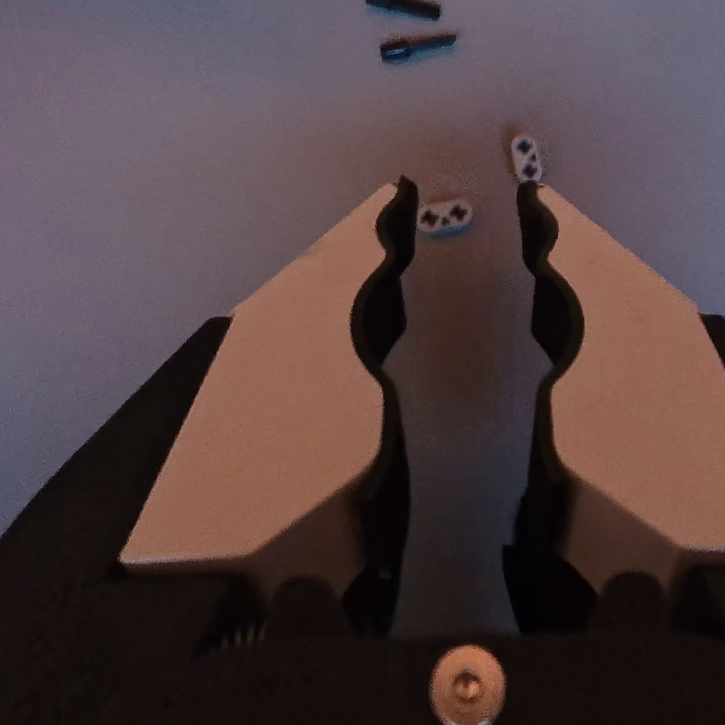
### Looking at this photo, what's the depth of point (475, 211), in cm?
The depth is 17 cm.

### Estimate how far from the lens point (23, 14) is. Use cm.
I'd say 20 cm.

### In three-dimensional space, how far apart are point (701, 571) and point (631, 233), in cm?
It comes to 13 cm.

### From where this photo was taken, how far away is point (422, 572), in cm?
Roughly 16 cm.

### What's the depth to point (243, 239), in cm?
18 cm, roughly.

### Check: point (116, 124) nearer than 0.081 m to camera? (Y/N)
N

